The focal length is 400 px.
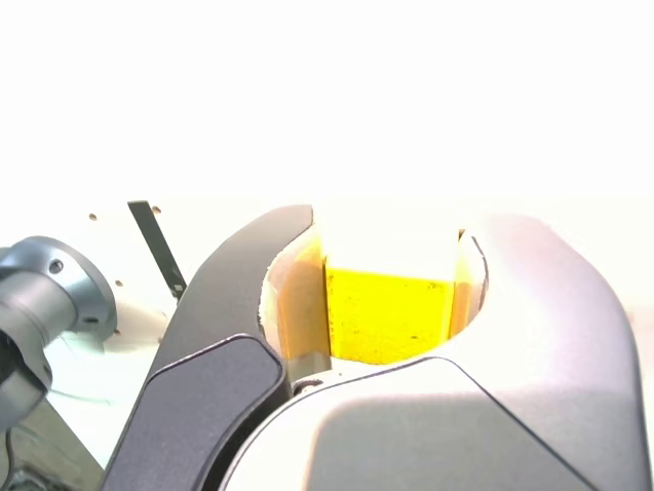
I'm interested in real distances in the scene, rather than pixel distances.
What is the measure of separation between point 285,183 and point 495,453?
0.738 ft

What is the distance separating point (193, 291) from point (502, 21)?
18.8 cm

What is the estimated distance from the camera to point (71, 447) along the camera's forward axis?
246.3 cm

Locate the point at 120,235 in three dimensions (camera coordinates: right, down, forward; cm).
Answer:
(-16.8, -0.8, 32.3)

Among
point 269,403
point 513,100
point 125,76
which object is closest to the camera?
point 269,403

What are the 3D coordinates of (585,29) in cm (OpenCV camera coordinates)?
(11.6, -9.7, 18.0)

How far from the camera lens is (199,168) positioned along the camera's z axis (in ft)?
0.889

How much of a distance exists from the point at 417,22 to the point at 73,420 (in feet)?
2.015

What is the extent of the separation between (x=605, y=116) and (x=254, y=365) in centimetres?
21.2

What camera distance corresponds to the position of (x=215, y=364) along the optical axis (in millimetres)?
70

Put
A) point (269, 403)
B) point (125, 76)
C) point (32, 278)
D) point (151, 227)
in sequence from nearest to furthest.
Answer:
point (269, 403) < point (125, 76) < point (151, 227) < point (32, 278)

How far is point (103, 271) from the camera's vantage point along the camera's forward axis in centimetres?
35.2

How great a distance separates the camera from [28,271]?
1.110 feet

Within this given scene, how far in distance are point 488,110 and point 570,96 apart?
37 mm

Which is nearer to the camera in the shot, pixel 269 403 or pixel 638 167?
pixel 269 403

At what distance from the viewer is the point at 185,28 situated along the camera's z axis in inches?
8.83

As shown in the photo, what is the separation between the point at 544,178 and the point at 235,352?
206mm

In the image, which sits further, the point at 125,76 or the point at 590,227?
the point at 125,76

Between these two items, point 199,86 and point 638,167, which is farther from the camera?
point 199,86

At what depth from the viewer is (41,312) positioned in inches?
12.76

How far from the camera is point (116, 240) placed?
0.327m

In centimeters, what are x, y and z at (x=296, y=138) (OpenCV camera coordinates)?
(-1.9, -6.5, 24.2)

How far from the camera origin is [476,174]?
8.88 inches
